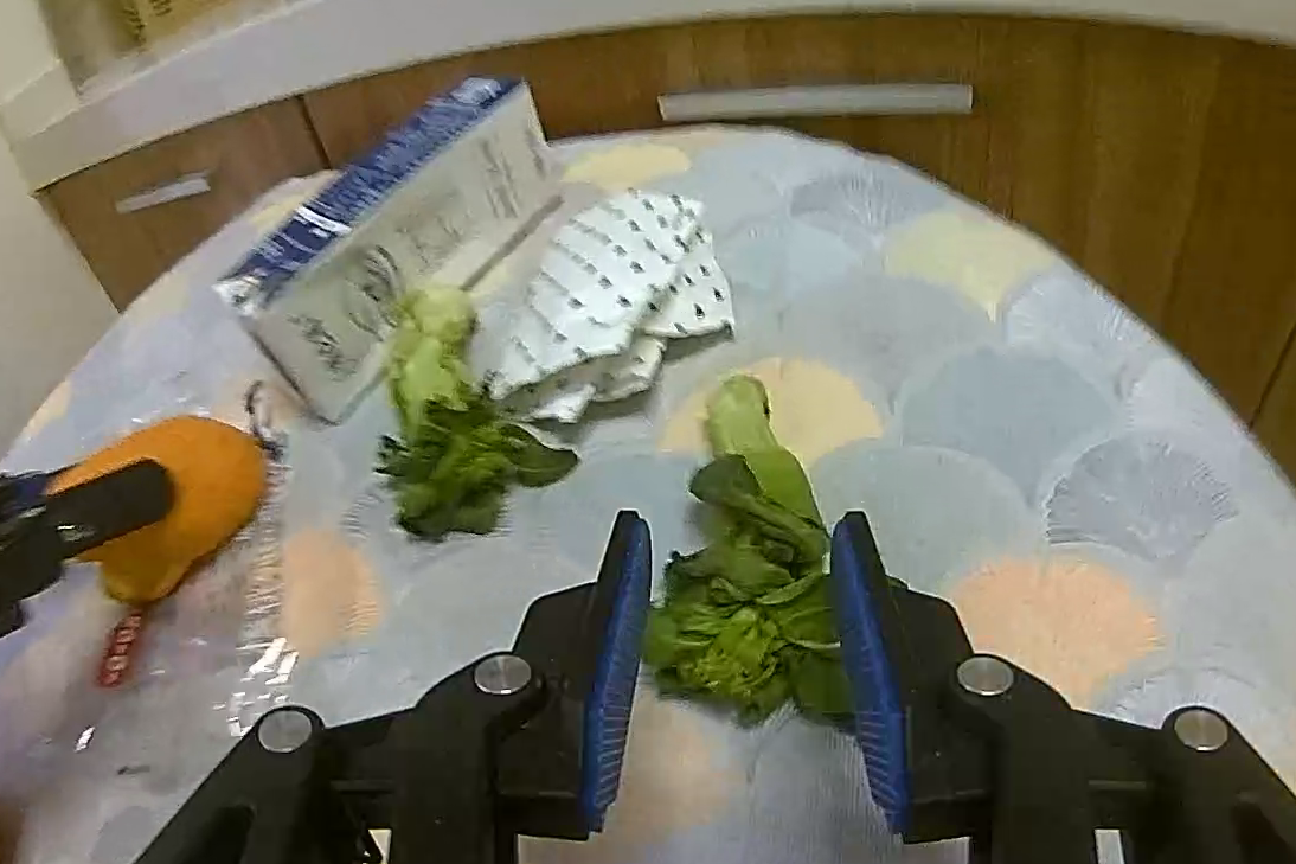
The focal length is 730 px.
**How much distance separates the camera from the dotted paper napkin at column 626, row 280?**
21.4 cm

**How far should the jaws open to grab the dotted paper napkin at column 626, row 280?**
7.9 cm

